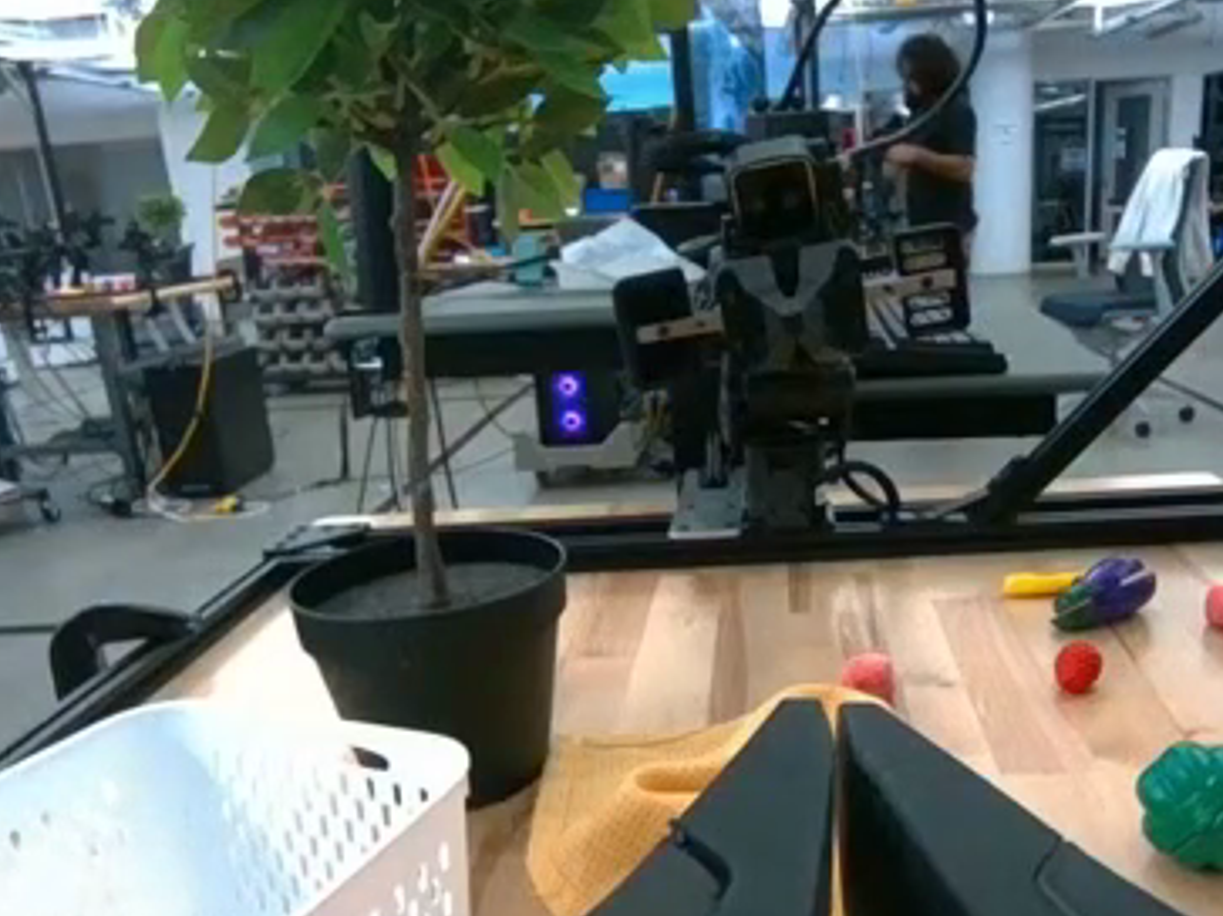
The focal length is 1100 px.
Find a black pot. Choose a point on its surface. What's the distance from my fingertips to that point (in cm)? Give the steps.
Where the fingertips would meet: at (831, 746), depth ≈ 11.0 cm
Black pot: at (432, 668), depth ≈ 46.6 cm
Ahead = object depth - fingertip depth = 46.6 - 11.0 = 35.6 cm
Right of the fingertips ≈ -13.7 cm
Down from the fingertips ≈ 2.9 cm
Straight-line distance = √(ahead² + right² + down²) = √(35.6² + (-13.7)² + 2.9²) = 38.3 cm
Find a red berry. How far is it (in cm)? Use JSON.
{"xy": [1076, 658], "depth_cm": 57.3}
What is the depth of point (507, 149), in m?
0.44
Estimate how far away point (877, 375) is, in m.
1.10
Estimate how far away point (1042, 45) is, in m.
4.46
